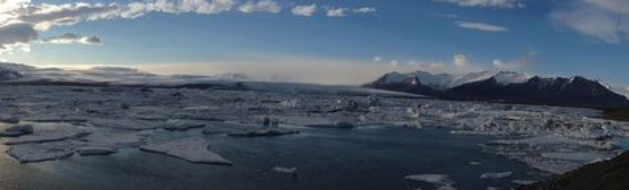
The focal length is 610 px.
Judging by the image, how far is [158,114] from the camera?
60.8 metres

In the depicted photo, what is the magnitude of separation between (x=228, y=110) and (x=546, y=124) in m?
34.4

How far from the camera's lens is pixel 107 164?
2713 cm

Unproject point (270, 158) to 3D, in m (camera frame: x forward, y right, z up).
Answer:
(30.28, -2.20, -3.21)

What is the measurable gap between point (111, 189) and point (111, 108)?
163 ft

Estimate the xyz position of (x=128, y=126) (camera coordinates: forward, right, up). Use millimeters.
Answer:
(45881, -14196, -2372)

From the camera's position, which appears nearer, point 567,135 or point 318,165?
point 318,165

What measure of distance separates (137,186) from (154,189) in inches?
33.7

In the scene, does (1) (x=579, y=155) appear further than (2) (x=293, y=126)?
No

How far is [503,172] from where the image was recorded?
89.4 feet

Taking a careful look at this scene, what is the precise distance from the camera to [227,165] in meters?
27.5

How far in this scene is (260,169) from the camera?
1052 inches

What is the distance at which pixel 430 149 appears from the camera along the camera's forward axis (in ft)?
119

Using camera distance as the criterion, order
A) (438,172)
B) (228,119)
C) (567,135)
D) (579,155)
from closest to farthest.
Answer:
1. (438,172)
2. (579,155)
3. (567,135)
4. (228,119)

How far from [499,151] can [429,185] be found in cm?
1342

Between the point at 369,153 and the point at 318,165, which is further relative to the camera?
the point at 369,153

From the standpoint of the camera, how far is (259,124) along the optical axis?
179 ft

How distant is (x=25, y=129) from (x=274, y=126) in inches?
787

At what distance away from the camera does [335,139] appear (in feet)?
139

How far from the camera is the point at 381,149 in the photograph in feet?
117

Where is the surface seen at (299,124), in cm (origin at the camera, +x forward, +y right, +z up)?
(5502, -136, -271)

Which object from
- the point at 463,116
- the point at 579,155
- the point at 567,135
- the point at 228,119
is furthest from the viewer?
the point at 463,116

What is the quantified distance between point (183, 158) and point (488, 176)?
1399 centimetres
